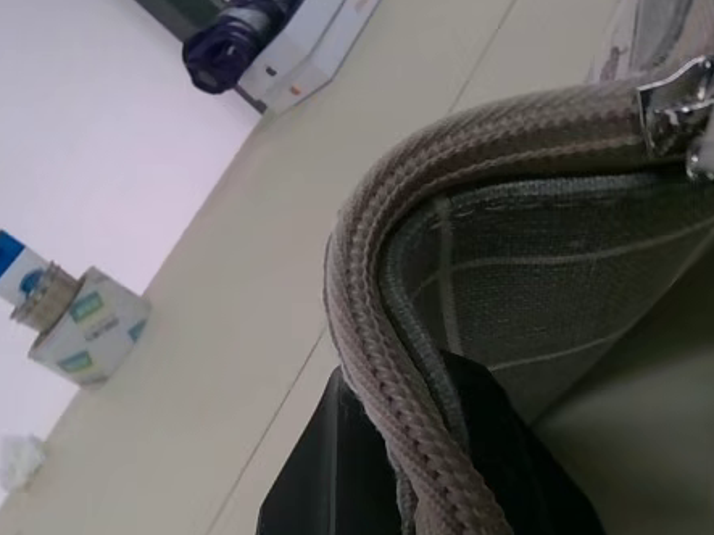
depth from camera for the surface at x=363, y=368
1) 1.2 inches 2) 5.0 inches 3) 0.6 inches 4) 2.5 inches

4

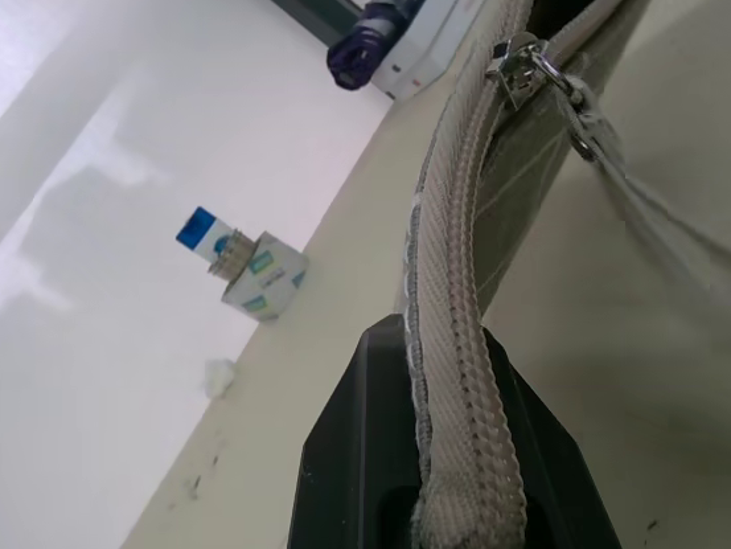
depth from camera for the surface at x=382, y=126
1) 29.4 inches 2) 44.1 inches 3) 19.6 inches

1

